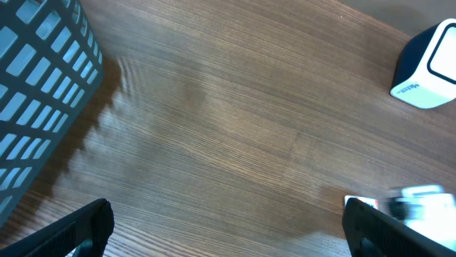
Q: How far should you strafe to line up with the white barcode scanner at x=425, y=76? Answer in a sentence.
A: The arm's lateral step to align the jaws with the white barcode scanner at x=425, y=76 is 319 mm right.
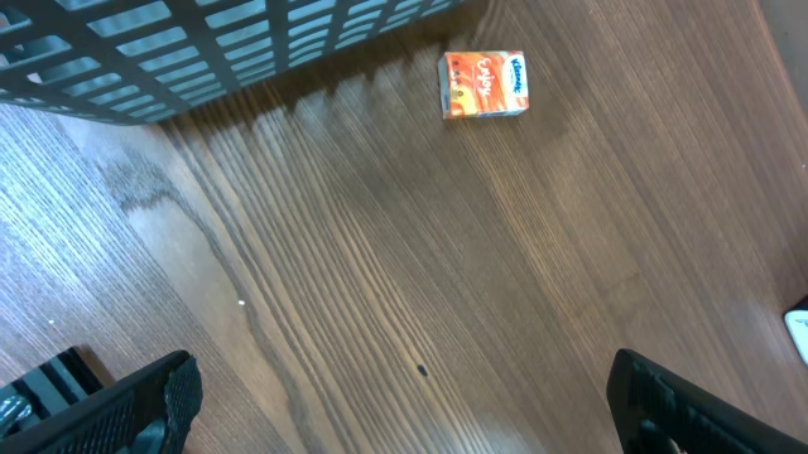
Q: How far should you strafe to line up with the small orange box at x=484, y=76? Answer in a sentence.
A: The arm's lateral step to align the jaws with the small orange box at x=484, y=76 is 67 mm right.
